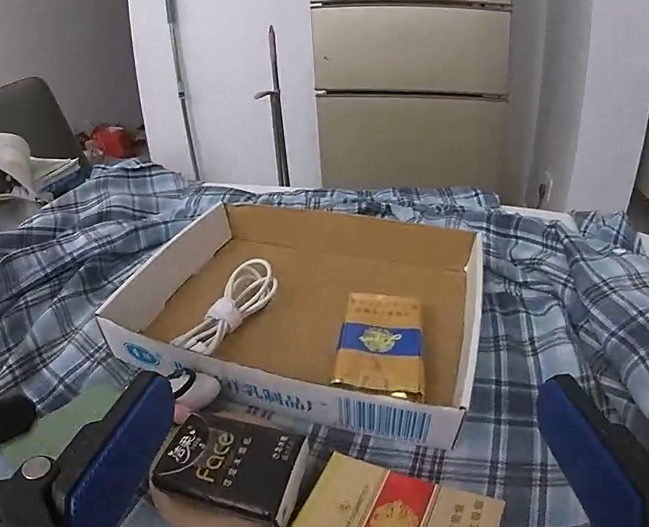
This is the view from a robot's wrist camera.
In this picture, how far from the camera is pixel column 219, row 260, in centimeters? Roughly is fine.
Along the camera's viewing axis, pixel column 219, row 260 is 39 cm out.
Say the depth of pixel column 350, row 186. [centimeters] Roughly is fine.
The camera is separated from pixel column 350, row 186 by 126 cm.
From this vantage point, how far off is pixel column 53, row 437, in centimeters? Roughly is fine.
Along the camera's viewing axis, pixel column 53, row 437 is 20 cm out.
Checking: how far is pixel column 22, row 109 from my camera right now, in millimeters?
Measured from the camera, pixel column 22, row 109 is 869 mm away.
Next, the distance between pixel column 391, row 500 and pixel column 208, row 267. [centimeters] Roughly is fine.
In the real scene, pixel column 391, row 500 and pixel column 208, row 267 are separated by 27 cm, point to point.
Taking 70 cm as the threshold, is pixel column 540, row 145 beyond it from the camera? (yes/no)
yes
